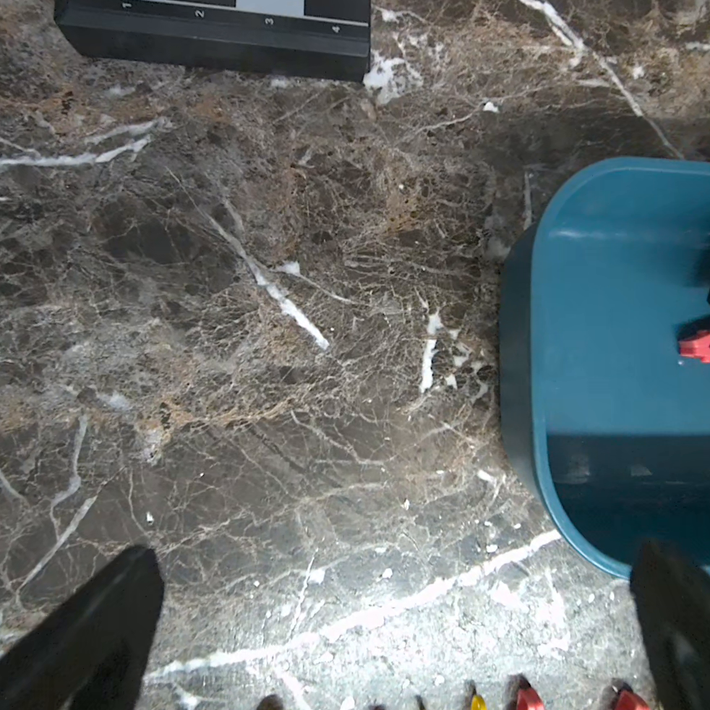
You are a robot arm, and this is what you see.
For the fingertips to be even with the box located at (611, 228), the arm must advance twenty centimetres.
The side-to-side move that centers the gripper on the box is twelve centimetres right.
